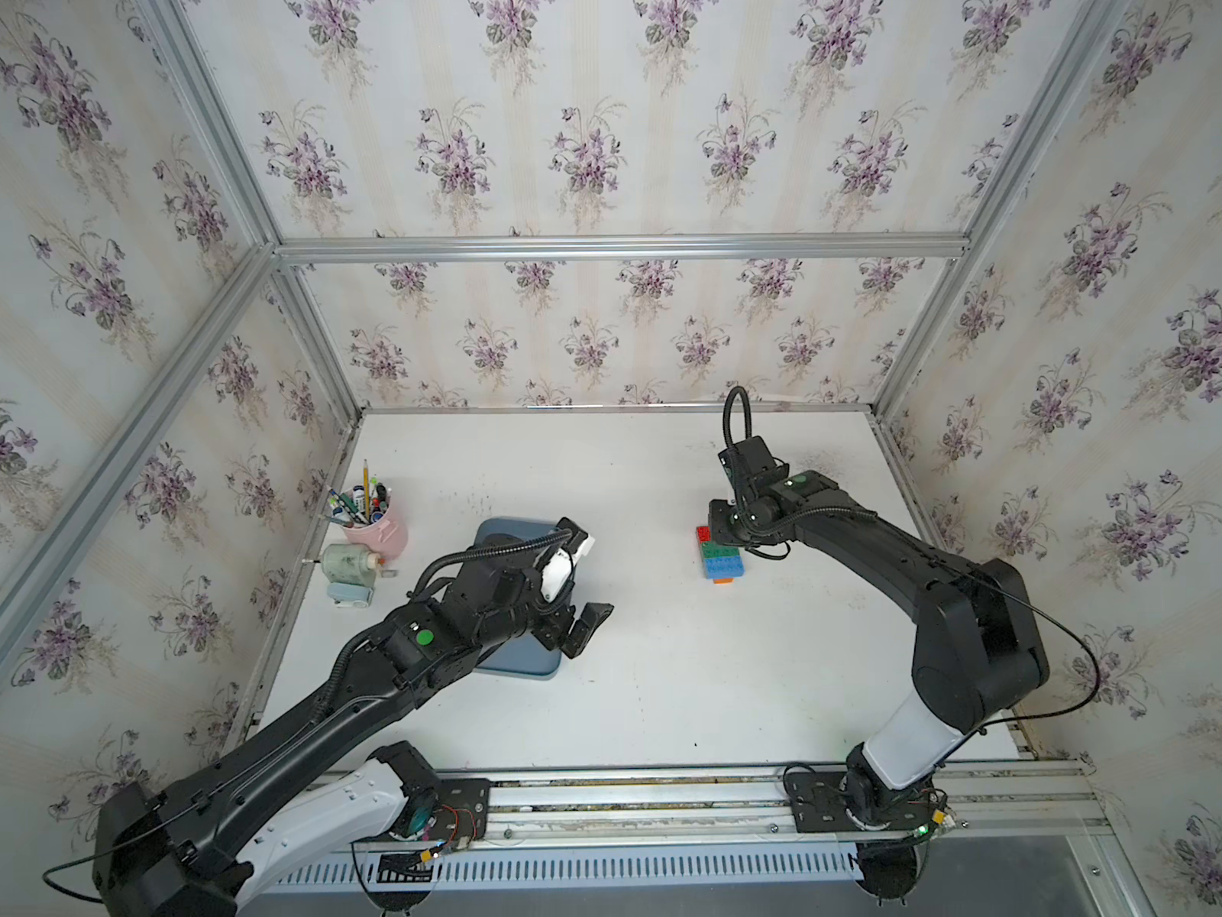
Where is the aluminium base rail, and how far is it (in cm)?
(683, 829), 74.0 cm
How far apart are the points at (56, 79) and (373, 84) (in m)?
0.355
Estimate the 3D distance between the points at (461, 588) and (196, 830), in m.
0.255
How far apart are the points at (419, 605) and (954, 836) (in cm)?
74.2
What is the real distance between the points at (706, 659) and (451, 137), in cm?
91.5
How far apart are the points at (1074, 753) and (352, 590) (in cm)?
110.9
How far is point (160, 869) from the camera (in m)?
0.376
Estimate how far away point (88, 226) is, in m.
0.637
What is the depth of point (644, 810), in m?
0.760
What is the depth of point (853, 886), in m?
0.704
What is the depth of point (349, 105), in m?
0.819
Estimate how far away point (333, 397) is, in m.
1.200
